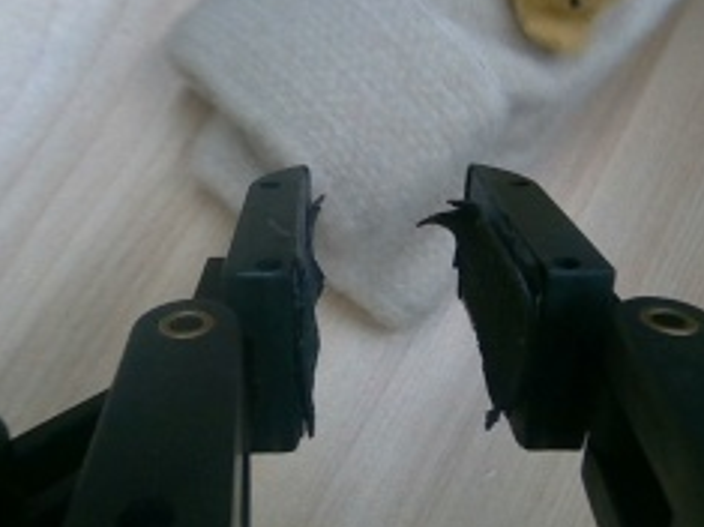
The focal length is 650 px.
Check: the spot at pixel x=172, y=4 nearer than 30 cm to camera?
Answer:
yes
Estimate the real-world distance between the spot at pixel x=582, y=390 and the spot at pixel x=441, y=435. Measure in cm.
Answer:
about 9.9 cm
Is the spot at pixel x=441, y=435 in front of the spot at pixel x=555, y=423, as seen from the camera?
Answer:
no
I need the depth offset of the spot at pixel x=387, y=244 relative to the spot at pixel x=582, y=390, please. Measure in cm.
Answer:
about 8.2 cm
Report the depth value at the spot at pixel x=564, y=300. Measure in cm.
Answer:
about 7.9 cm
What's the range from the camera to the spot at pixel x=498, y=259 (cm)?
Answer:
about 9.0 cm
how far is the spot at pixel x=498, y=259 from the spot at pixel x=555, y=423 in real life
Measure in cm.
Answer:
about 2.3 cm
